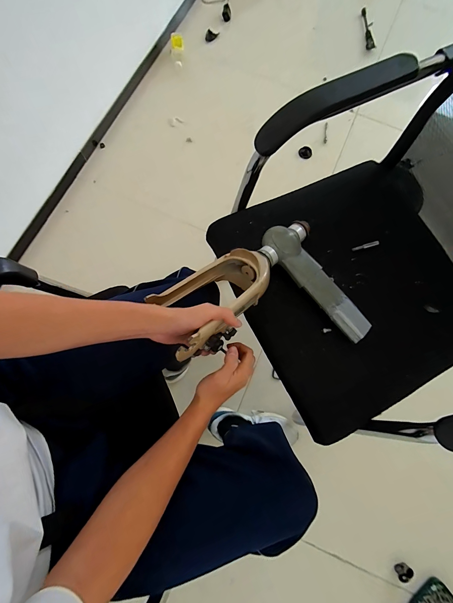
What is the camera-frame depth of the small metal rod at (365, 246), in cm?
58.9
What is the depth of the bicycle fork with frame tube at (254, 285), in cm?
48.2
